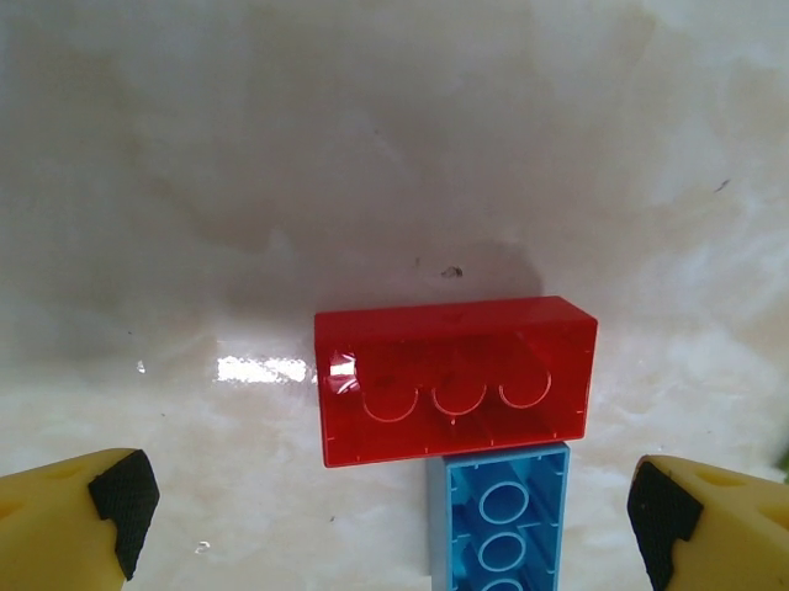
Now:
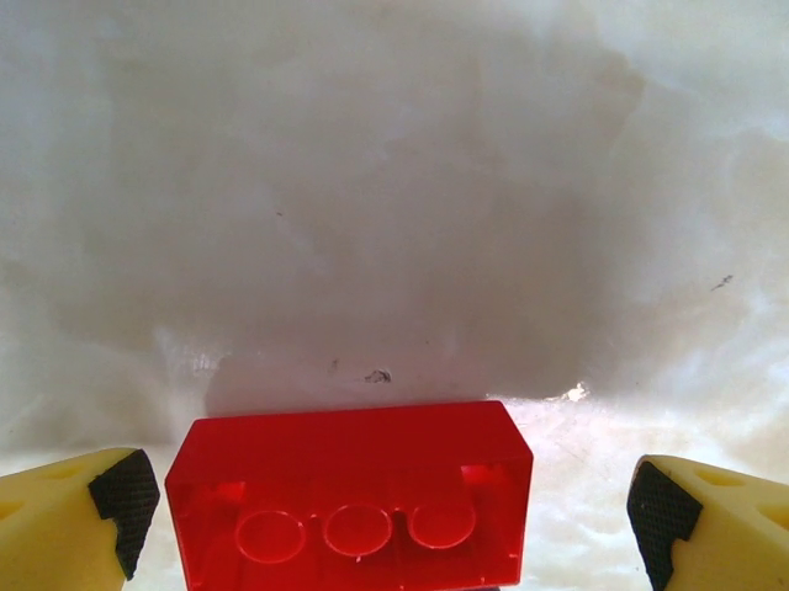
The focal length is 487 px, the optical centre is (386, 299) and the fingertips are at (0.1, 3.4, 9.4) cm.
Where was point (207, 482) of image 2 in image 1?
[339, 350]
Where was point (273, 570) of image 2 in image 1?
[390, 430]
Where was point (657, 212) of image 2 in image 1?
[668, 127]
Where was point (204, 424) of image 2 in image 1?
[322, 316]
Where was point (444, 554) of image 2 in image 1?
[522, 416]
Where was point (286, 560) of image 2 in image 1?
[402, 419]
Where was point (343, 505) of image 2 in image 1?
[445, 370]
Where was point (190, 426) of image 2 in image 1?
[312, 318]
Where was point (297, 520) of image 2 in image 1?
[410, 383]
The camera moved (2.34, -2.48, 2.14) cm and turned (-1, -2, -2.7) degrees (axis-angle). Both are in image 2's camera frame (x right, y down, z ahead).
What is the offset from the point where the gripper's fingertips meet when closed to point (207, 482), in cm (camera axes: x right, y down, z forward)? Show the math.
Same point in image 1: (339, 350)
Lens distortion: small
Without the rotation = (339, 350) rotated by (1, 2, 2.7) degrees = (354, 339)
Parallax in x = 354 − 207 = 147 px
Pixels from centre = 354 − 386 = -32 px
Depth = (focal length × move right − pixels from centre × move ahead) / parallax = (487 × 2.34 − (-32) × 2.14) / 147 = (1139.58 − (-68.48)) / 147 = 1208.06 / 147 = 8.2 cm
Right of the camera = (x − centre x) × depth / focal length = (207 − 386) × 8.2 / 487 = -3.0 cm
Down from the camera = (y − centre y) × depth / focal length = (482 − 299) × 8.2 / 487 = 3.1 cm
Offset = (right, down, depth) − fingertips = (-3.0, 3.1, 8.2) − (0.1, 3.4, 9.4) = (-3.1, -0.3, -1.2) cm
Between the fingers? maybe
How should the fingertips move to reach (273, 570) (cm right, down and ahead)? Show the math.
Same point in image 1: (390, 430)
Lens distortion: small
Without the rotation = (390, 430) rotated by (1, 2, 2.7) degrees = (401, 421)
Parallax in y = 421 − 570 = -149 px
Pixels from centre = 421 − 299 = 122 px
Depth = (focal length × move down − pixels from centre × move ahead) / parallax = (487 × (-2.48) − 122 × 2.14) / (-149) = (-1207.76 − 261.08) / (-149) = -1468.84 / (-149) = 9.9 cm
Right of the camera = (x − centre x) × depth / focal length = (273 − 386) × 9.9 / 487 = -2.3 cm
Down from the camera = (y − centre y) × depth / focal length = (570 − 299) × 9.9 / 487 = 5.5 cm
Offset = (right, down, depth) − fingertips = (-2.3, 5.5, 9.9) − (0.1, 3.4, 9.4) = (-2.4, 2.1, 0.5) cm
Between the fingers? no
